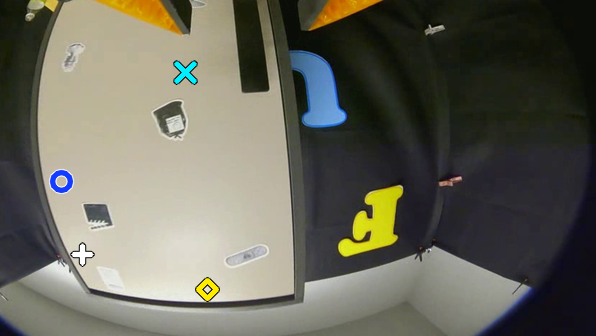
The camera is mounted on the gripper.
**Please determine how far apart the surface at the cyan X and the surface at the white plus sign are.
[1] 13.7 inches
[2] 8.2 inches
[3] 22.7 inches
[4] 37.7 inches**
[1]

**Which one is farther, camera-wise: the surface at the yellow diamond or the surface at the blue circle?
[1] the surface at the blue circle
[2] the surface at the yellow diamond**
[2]

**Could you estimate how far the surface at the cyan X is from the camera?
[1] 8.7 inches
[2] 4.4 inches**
[1]

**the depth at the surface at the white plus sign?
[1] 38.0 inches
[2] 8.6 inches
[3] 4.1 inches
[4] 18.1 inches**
[2]

